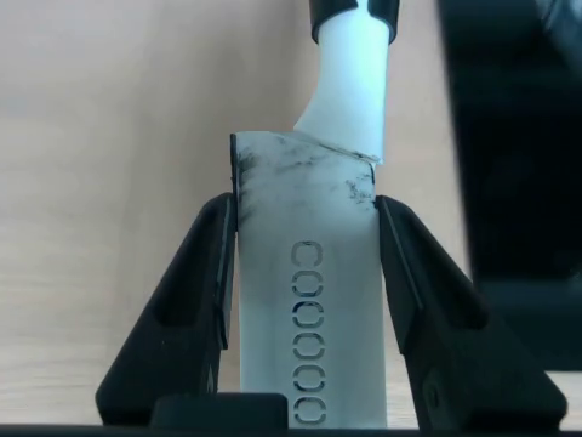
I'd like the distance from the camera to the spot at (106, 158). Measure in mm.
264 millimeters from the camera.

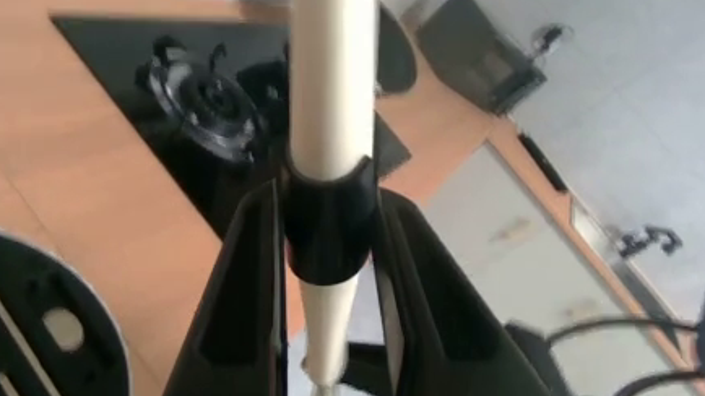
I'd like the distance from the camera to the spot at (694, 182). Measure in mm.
1845 millimeters from the camera.

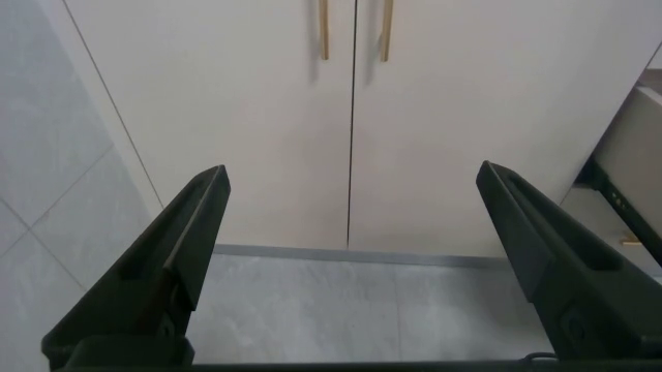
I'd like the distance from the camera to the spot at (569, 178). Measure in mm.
594 millimeters from the camera.

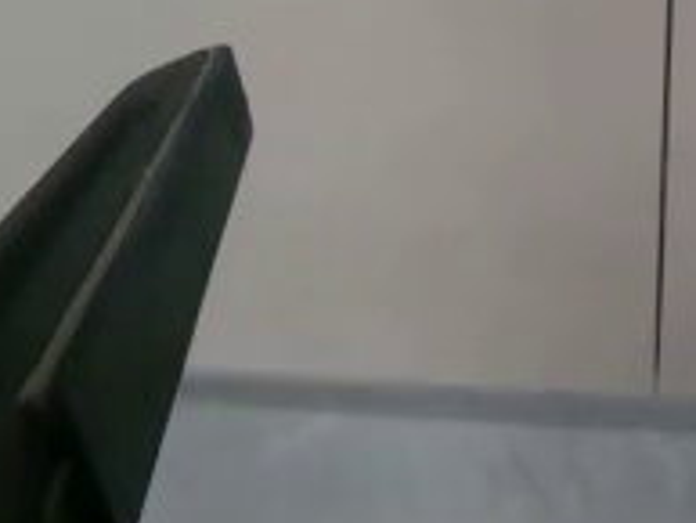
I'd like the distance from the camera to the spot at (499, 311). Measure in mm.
694 millimeters from the camera.

